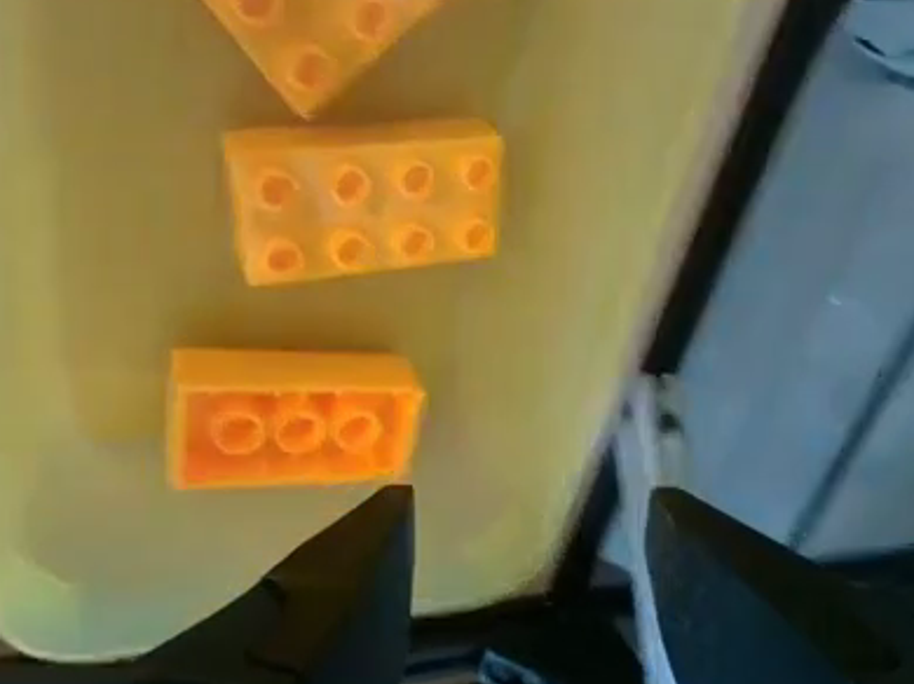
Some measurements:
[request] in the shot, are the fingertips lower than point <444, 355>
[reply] yes
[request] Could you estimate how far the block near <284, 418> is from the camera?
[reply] 0.201 metres
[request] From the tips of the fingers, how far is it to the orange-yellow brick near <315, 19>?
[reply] 0.118 metres
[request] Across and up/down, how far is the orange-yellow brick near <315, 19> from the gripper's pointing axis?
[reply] 0.044 metres left, 0.075 metres up
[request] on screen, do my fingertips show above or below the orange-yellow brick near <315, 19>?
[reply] below
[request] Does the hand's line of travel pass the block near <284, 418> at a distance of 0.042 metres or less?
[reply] no
